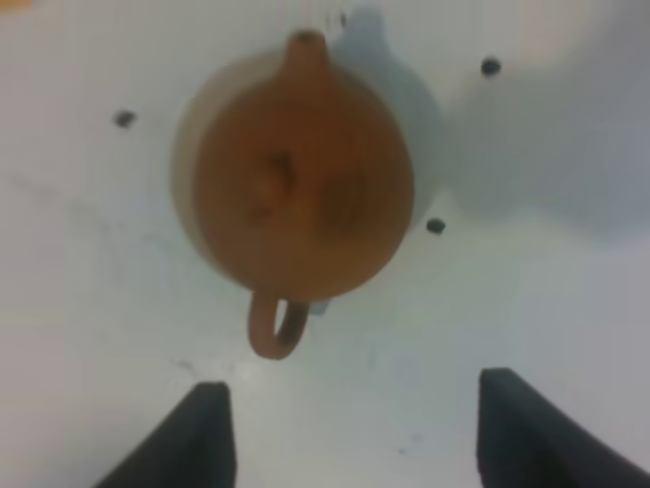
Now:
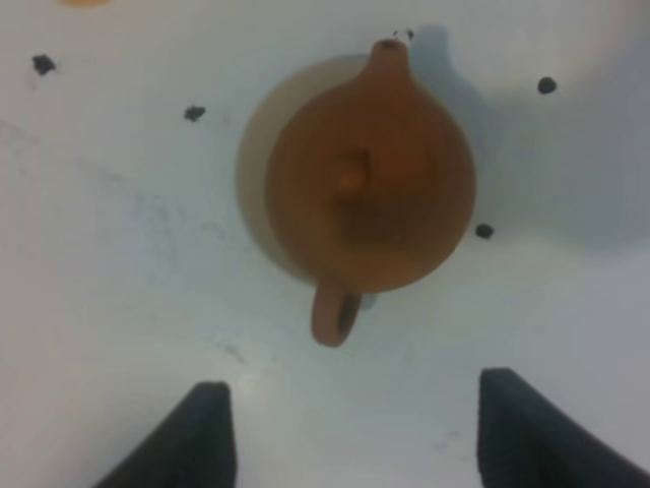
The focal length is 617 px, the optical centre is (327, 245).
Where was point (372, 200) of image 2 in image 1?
[298, 206]
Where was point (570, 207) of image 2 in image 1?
[523, 193]
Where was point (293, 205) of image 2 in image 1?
[218, 216]
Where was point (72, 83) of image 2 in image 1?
out of view
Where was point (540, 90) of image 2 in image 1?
[484, 73]
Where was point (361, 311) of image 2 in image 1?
[312, 316]
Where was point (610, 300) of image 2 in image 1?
[572, 287]
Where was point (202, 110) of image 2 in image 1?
[132, 115]
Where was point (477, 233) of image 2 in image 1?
[428, 228]
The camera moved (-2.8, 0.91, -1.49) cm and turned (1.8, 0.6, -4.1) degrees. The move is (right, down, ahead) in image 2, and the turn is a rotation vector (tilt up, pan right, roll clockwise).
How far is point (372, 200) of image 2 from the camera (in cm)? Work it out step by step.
Match in image 1: (298, 206)
Lens distortion: small
Without the rotation = (298, 206) rotated by (-1.8, -0.6, 4.1) degrees = (294, 223)
Shift in x = 294 - 372 = -78 px
Pixels from centre = 294 - 327 = -33 px
Depth = (focal length * move right - pixels from centre * move ahead) / shift = (617 * (-2.8) - (-33) * (-1.49)) / (-78) = (-1727.6 - 49.17) / (-78) = -1776.77 / (-78) = 22.8 cm
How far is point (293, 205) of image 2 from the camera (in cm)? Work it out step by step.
Match in image 1: (218, 216)
Lens distortion: small
Without the rotation = (218, 216) rotated by (-1.8, -0.6, 4.1) degrees = (213, 227)
Shift in x = 213 - 293 = -80 px
Pixels from centre = 213 - 327 = -114 px
Depth = (focal length * move right - pixels from centre * move ahead) / shift = (617 * (-2.8) - (-114) * (-1.49)) / (-80) = (-1727.6 - 169.86) / (-80) = -1897.46 / (-80) = 23.7 cm
